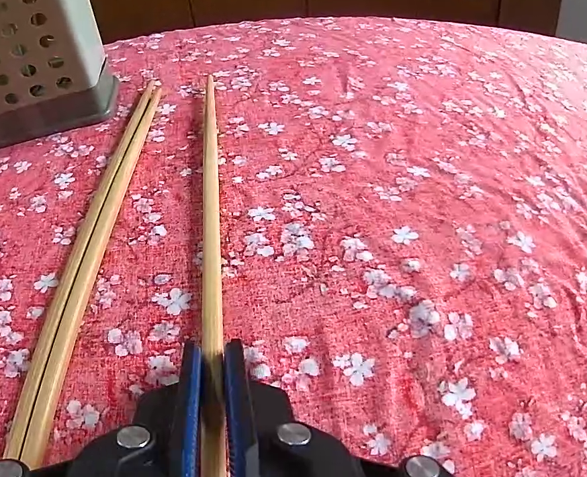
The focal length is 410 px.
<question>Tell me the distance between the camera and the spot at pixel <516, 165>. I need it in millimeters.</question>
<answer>203 millimetres</answer>
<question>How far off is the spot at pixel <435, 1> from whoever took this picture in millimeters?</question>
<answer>1294 millimetres</answer>
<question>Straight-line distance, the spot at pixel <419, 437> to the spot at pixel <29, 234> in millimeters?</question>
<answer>183 millimetres</answer>
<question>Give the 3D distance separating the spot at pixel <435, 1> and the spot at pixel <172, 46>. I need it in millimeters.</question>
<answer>1390 millimetres</answer>
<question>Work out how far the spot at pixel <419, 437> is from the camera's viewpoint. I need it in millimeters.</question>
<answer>114 millimetres</answer>
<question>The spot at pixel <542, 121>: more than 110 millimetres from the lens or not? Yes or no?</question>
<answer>Yes</answer>
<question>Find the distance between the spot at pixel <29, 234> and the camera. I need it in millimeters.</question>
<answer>166 millimetres</answer>
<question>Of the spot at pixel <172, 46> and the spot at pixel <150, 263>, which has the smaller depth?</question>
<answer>The spot at pixel <150, 263></answer>
